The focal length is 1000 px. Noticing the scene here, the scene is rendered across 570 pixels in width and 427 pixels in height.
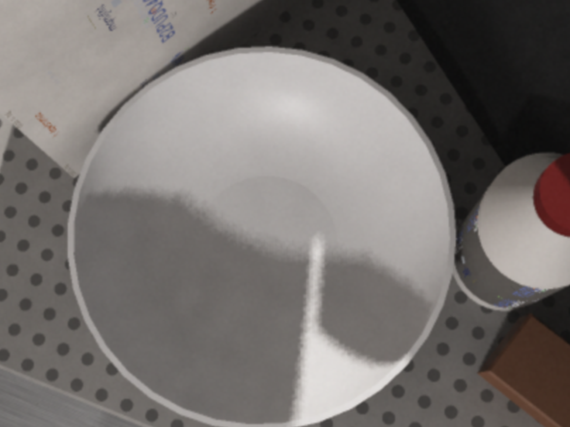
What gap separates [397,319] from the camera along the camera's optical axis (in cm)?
50.9

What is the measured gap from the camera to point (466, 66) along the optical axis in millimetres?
513

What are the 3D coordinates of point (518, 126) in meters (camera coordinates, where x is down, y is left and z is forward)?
(-0.043, -0.114, 0.487)

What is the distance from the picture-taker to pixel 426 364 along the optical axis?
52.8cm

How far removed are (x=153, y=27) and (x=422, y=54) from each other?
168mm

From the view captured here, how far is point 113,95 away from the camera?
0.50m

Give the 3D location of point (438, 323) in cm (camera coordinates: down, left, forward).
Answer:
(5.8, -8.1, 53.1)

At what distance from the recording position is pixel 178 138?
538 mm

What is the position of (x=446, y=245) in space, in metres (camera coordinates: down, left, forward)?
(0.016, -0.079, 0.491)

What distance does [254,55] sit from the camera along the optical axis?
512mm

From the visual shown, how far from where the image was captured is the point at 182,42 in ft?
1.65

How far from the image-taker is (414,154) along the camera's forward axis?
0.51 metres

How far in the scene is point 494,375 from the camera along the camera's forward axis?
19.37 inches
